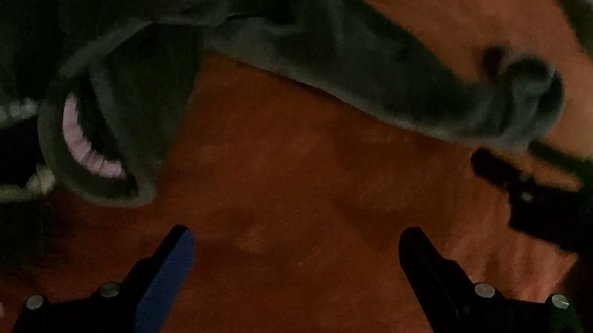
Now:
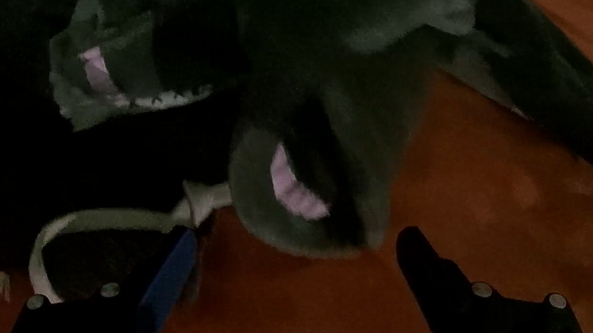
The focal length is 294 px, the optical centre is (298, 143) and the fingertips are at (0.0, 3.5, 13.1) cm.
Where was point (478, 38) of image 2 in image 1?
[258, 23]
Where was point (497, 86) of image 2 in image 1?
[276, 61]
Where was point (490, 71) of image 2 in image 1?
[270, 49]
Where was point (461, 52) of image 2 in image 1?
[240, 37]
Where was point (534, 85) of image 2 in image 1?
[321, 54]
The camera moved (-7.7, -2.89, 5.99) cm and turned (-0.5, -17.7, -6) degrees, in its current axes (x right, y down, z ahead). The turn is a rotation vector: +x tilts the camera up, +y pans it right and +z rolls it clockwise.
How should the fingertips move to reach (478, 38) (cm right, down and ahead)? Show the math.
Match in image 1: (258, 23)
Lens distortion: too large to triangulate
Estimated depth ≈ 17.7 cm
Right of the camera ≈ 13.3 cm
Down from the camera ≈ -7.7 cm
Offset = (right, down, depth) - fingertips = (13.3, -7.7, 17.7) - (0.0, 3.5, 13.1) = (13.3, -11.2, 4.6) cm
Is that point where the fingertips would close? no
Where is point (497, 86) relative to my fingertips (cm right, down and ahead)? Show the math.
Match in image 1: (276, 61)
Lens distortion: too large to triangulate
Estimated depth ≈ 18.1 cm
Right of the camera ≈ 14.9 cm
Down from the camera ≈ -4.3 cm
Offset = (right, down, depth) - fingertips = (14.9, -4.3, 18.1) - (0.0, 3.5, 13.1) = (14.9, -7.8, 5.0) cm
Is that point where the fingertips would close? no
